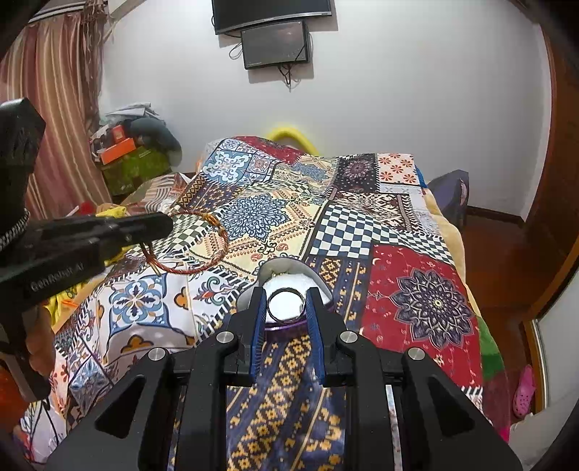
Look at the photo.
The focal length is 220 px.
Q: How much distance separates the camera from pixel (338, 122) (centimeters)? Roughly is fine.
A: 120
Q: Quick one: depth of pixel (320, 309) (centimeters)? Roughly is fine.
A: 10
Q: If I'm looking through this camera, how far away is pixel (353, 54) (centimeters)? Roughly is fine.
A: 90
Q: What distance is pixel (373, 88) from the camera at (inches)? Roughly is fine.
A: 39
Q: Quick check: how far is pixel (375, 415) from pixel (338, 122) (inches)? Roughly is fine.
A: 56
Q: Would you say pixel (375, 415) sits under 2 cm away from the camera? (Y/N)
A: N
